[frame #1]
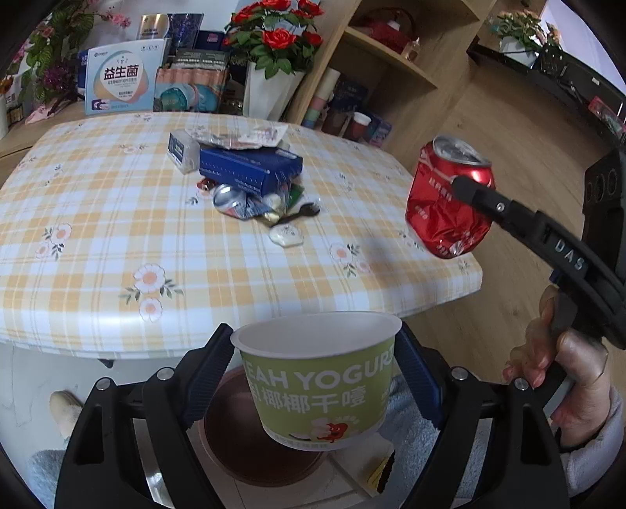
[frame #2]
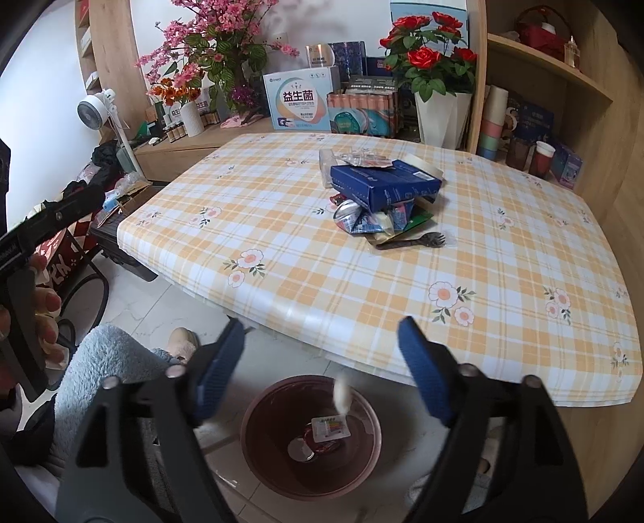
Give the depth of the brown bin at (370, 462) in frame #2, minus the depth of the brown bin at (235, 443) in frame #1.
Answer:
-138mm
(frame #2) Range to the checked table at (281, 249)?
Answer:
357mm
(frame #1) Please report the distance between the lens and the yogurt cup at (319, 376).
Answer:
76mm
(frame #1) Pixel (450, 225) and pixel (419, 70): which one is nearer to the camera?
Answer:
pixel (450, 225)
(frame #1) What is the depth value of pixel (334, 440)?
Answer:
78mm
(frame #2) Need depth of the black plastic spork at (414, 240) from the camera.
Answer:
339mm
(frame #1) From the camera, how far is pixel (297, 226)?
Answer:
366mm
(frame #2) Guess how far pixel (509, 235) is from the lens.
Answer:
330mm
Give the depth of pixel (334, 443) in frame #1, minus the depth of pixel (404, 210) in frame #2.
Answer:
-253mm
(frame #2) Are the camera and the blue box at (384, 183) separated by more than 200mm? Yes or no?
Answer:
yes
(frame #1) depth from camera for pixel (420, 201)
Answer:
175mm
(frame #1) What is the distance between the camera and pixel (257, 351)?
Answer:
84mm
